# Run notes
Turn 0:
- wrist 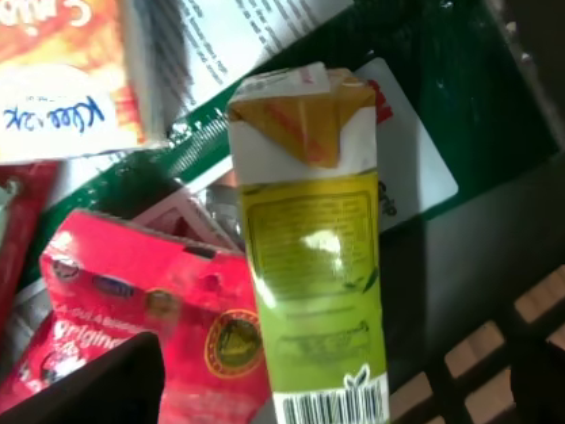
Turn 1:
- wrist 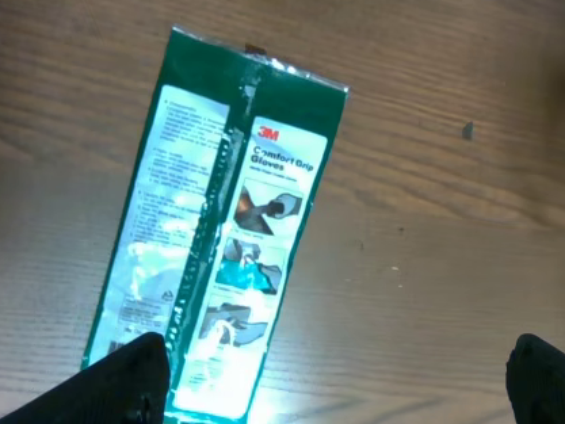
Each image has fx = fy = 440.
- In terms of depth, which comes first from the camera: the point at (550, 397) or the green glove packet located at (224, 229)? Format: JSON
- {"result": "point at (550, 397)"}
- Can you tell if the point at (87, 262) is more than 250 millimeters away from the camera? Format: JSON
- {"result": true}
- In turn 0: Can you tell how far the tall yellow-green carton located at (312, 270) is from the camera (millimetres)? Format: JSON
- {"result_mm": 120}
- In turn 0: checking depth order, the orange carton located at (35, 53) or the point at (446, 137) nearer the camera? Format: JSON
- {"result": "orange carton located at (35, 53)"}
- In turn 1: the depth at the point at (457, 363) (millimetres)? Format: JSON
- {"result_mm": 413}
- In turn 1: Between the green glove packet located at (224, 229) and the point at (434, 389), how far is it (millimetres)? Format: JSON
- {"result_mm": 258}
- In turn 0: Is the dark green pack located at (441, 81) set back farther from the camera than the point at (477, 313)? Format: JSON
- {"result": false}
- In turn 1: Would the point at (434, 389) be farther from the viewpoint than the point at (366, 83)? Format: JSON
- {"result": true}
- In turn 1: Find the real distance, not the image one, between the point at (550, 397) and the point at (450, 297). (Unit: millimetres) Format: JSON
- {"result_mm": 347}
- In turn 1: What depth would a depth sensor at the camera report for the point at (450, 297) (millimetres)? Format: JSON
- {"result_mm": 400}
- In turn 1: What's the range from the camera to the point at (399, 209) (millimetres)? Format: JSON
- {"result_mm": 377}
